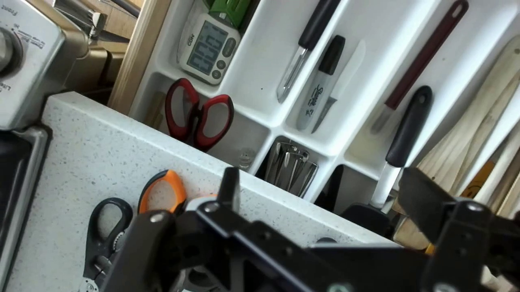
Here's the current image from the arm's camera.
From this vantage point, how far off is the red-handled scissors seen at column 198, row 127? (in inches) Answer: It's 15.9 inches away.
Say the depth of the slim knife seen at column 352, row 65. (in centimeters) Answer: 41.8 centimeters from the camera.
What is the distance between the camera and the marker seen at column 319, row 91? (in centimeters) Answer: Approximately 41.9 centimeters.
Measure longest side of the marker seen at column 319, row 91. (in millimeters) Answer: I'd say 138 millimeters.
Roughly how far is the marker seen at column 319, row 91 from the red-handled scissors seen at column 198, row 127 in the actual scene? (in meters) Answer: That's roughly 0.175 meters.
